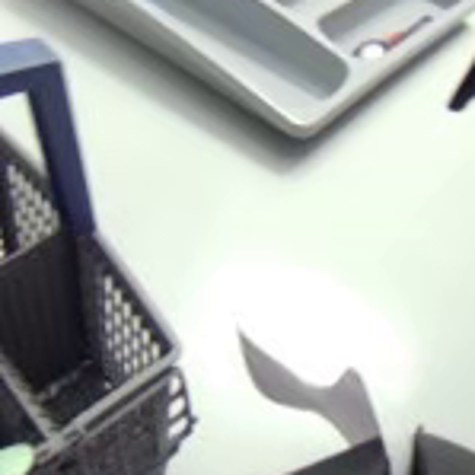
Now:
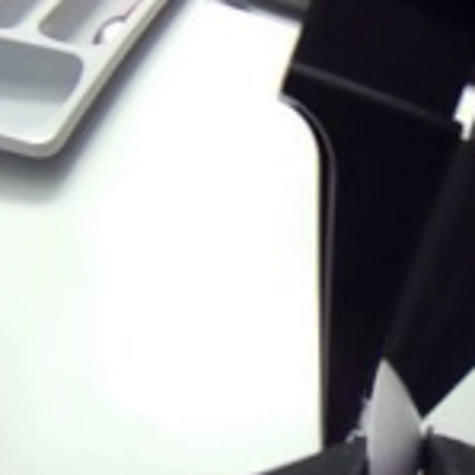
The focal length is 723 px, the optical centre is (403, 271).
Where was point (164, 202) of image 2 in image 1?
[381, 220]
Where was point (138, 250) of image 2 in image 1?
[349, 251]
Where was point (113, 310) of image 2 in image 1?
[315, 291]
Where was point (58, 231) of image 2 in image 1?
[289, 209]
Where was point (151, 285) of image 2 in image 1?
[352, 284]
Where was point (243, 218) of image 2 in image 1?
[442, 261]
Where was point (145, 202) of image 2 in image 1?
[365, 213]
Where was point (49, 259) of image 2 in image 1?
[270, 225]
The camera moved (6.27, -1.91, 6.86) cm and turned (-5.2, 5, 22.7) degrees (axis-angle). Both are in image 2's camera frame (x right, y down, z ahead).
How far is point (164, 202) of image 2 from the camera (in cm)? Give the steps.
Match in image 1: (381, 220)
Lens distortion: too large to triangulate
Estimated depth ≈ 40.0 cm
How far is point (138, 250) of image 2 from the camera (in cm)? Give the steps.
Match in image 1: (349, 251)
Lens distortion: too large to triangulate
Estimated depth ≈ 37.8 cm
